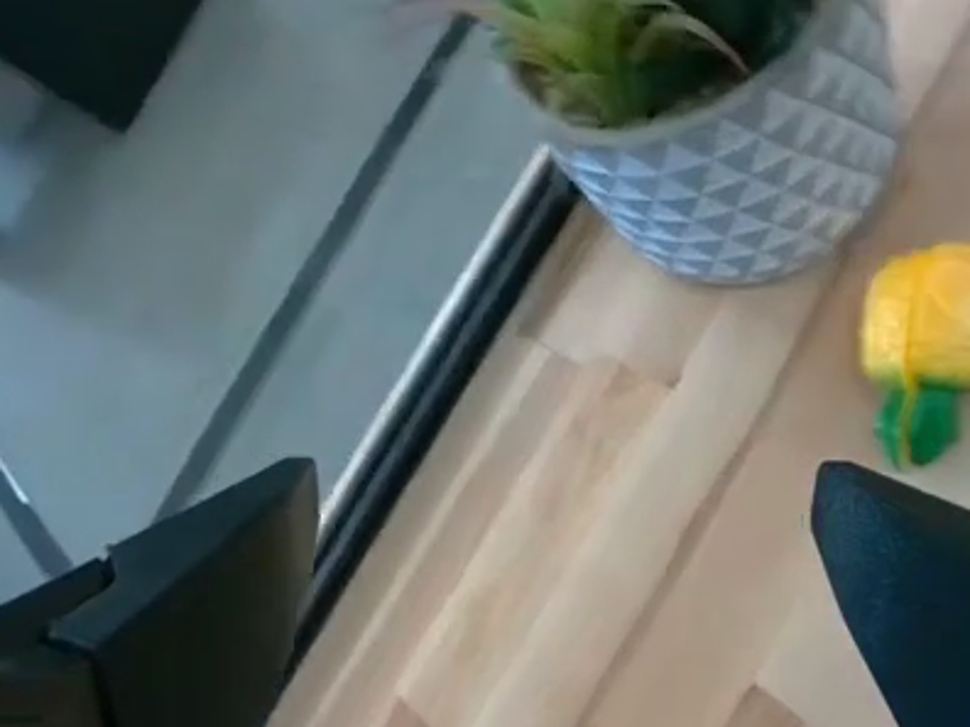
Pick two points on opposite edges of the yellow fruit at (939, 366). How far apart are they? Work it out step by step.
Actual size ≈ 7.6 cm
Endpoints: (939, 243), (939, 458)
Size in pixels = 458 − 243 = 215 px
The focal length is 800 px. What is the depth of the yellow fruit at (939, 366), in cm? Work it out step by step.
Distance from the camera = focal length × actual size ÷ size in pixels = 800 × 7.6 ÷ 215 = 28.3 cm
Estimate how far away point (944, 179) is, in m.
0.324
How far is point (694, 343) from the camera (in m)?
0.355
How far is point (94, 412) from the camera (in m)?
2.029
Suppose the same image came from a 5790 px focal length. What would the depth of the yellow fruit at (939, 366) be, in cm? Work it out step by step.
Distance from the camera = focal length × actual size ÷ size in pixels = 5790 × 7.6 ÷ 215 = 204.7 cm
